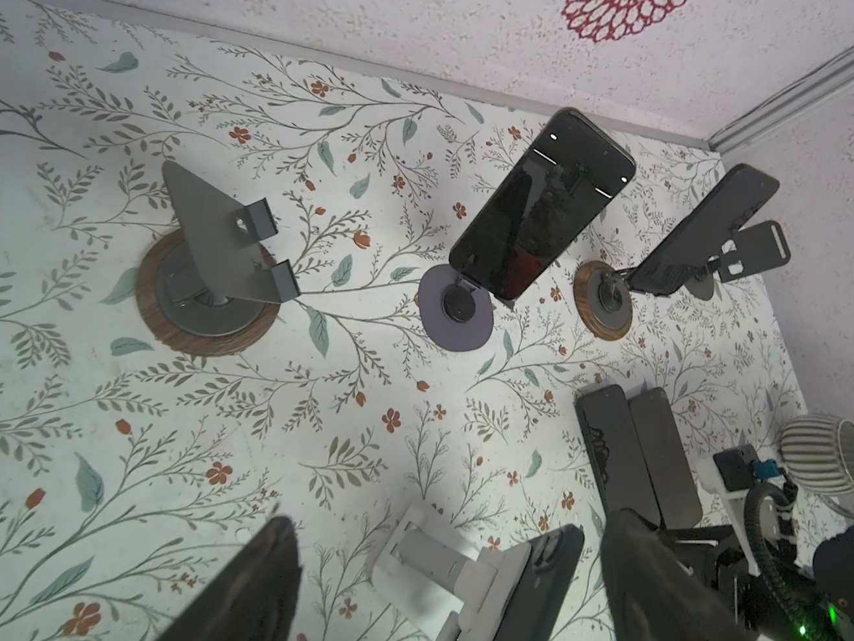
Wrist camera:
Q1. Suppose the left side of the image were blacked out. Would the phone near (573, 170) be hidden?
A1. no

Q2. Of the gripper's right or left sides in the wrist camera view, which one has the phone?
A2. right

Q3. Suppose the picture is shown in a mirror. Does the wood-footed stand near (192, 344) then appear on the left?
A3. no

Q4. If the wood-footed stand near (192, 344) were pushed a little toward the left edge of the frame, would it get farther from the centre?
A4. yes

